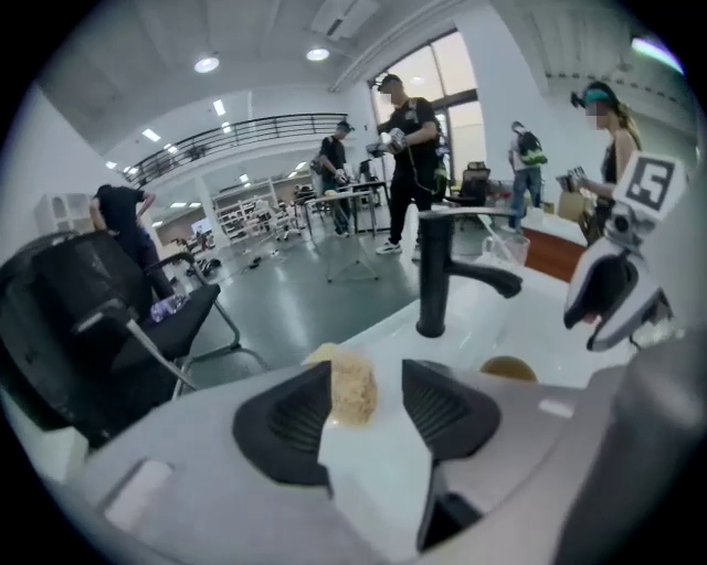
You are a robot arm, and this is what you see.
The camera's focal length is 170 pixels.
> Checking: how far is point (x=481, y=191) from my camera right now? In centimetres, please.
The camera is 224.8 centimetres from point (x=481, y=191).
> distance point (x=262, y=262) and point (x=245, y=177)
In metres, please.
It's about 5.060 metres.
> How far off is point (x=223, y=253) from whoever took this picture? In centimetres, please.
351.3 centimetres, roughly.
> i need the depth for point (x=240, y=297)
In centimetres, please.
That's 143.5 centimetres.
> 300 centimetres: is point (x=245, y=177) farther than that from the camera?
Yes
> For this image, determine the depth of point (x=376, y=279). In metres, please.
Somewhere near 1.391 metres.
